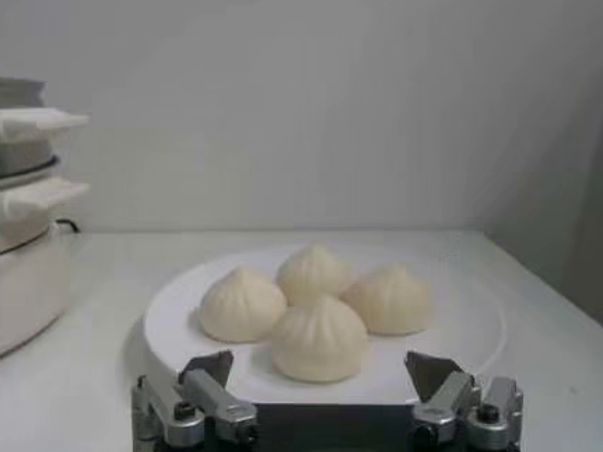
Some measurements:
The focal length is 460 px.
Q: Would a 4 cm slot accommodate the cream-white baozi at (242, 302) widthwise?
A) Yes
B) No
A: B
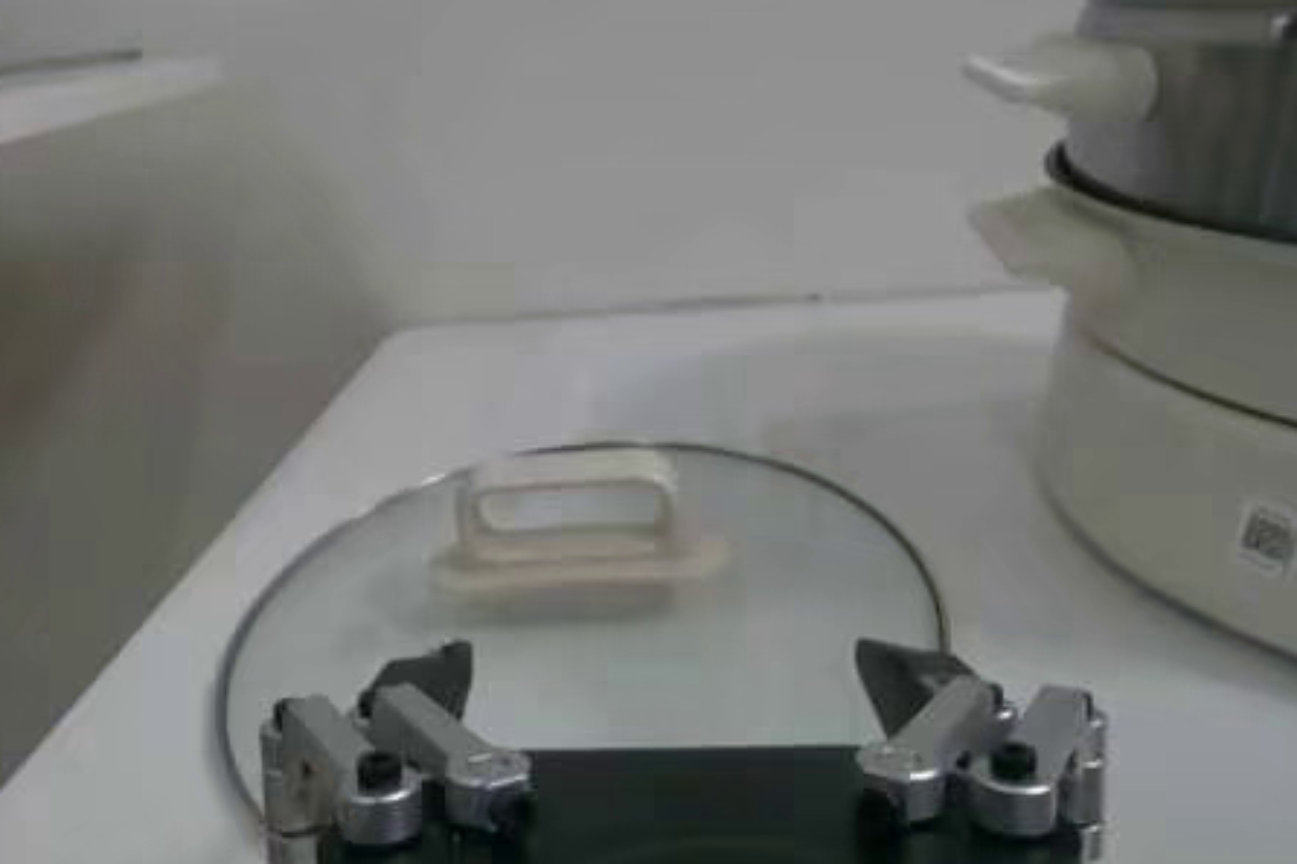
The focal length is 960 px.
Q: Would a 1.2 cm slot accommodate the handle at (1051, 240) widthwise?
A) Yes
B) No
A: B
